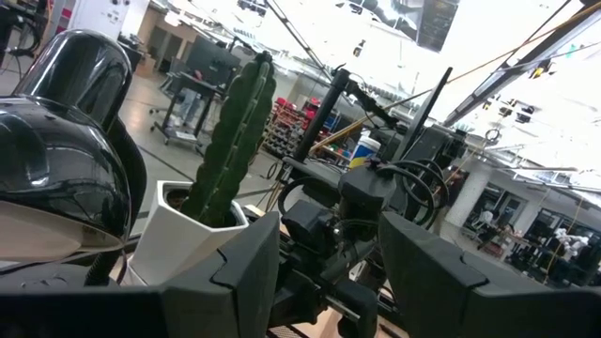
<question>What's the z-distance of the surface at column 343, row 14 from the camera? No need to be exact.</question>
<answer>about 403 centimetres</answer>
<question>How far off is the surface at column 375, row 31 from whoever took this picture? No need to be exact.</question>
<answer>about 395 centimetres</answer>
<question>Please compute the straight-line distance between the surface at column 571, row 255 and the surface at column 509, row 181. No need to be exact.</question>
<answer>about 120 centimetres</answer>
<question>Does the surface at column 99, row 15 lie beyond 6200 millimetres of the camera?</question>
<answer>no</answer>
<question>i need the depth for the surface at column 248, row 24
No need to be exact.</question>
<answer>about 451 centimetres</answer>
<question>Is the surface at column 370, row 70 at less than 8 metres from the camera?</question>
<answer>yes</answer>
